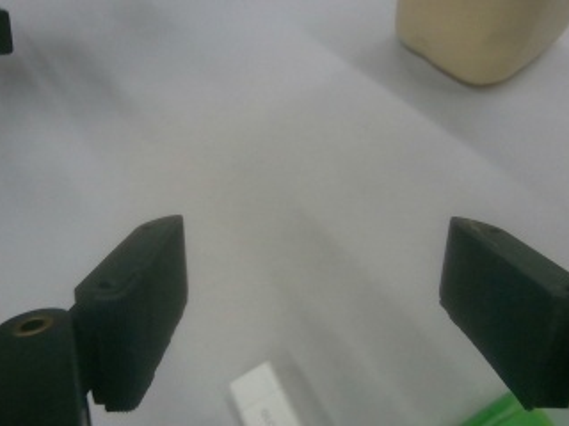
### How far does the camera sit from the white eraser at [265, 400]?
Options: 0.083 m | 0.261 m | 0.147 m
0.147 m

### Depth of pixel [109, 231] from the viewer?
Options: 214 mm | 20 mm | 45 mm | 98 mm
214 mm

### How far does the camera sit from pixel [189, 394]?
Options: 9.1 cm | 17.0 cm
17.0 cm

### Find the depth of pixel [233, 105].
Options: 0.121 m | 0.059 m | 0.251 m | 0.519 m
0.251 m

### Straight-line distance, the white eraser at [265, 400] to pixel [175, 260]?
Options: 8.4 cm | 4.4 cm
8.4 cm

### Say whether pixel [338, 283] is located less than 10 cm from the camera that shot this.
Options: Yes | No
No

